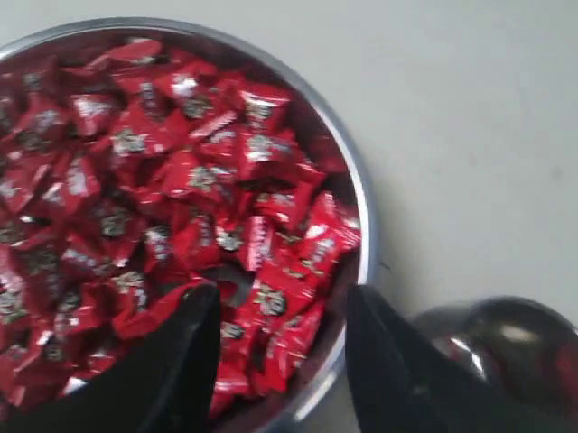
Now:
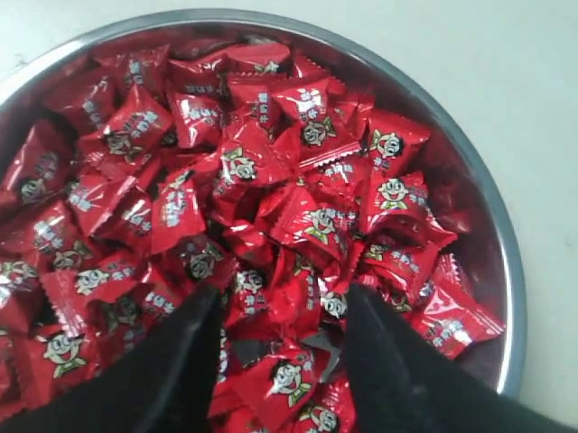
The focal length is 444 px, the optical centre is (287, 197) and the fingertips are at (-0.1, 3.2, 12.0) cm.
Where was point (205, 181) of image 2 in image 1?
[101, 158]
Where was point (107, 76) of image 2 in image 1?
[8, 88]
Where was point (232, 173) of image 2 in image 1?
[123, 149]
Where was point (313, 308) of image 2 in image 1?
[210, 247]
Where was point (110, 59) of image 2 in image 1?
[6, 74]
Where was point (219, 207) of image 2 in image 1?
[121, 177]
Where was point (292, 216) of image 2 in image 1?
[178, 175]
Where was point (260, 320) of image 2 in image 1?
[171, 263]
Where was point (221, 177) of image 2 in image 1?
[113, 152]
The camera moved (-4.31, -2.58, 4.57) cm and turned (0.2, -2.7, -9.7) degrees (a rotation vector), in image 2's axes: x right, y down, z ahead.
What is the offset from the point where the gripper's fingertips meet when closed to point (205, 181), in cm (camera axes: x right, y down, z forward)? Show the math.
Same point in image 1: (101, 158)
Lens distortion: small
Corrected for the turn = (101, 158) rotated by (-0.2, 2.7, 9.7) degrees = (134, 132)
Disparity in x = 134 - 205 = -71 px
Pixels from centre = 134 - 287 = -153 px
Depth = (focal length * move right - pixels from centre * move ahead) / disparity = (444 * (-4.31) - (-153) * 4.57) / (-71) = (-1913.64 - (-699.21)) / (-71) = -1214.43 / (-71) = 17.1 cm
Right of the camera = (x - centre x) * depth / focal length = (205 - 287) * 17.1 / 444 = -3.2 cm
Down from the camera = (y - centre y) * depth / focal length = (181 - 197) * 17.1 / 444 = -0.6 cm
From the fingertips = (right, down, depth) - fingertips = (-3.2, -0.6, 17.1) - (-0.1, 3.2, 12.0) = (-3.1, -3.8, 5.1) cm
Would closing now pinch that exact spot? no
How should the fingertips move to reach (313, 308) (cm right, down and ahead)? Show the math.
Same point in image 1: (210, 247)
Lens distortion: small
Corrected for the turn = (210, 247) rotated by (-0.2, 2.7, 9.7) degrees = (224, 236)
Disparity in x = 224 - 313 = -89 px
Pixels from centre = 224 - 287 = -63 px
Depth = (focal length * move right - pixels from centre * move ahead) / disparity = (444 * (-4.31) - (-63) * 4.57) / (-89) = (-1913.64 - (-287.91)) / (-89) = -1625.73 / (-89) = 18.3 cm
Right of the camera = (x - centre x) * depth / focal length = (313 - 287) * 18.3 / 444 = 1.1 cm
Down from the camera = (y - centre y) * depth / focal length = (308 - 197) * 18.3 / 444 = 4.6 cm
From the fingertips = (right, down, depth) - fingertips = (1.1, 4.6, 18.3) - (-0.1, 3.2, 12.0) = (1.2, 1.4, 6.3) cm
Would closing now pinch that exact spot? no
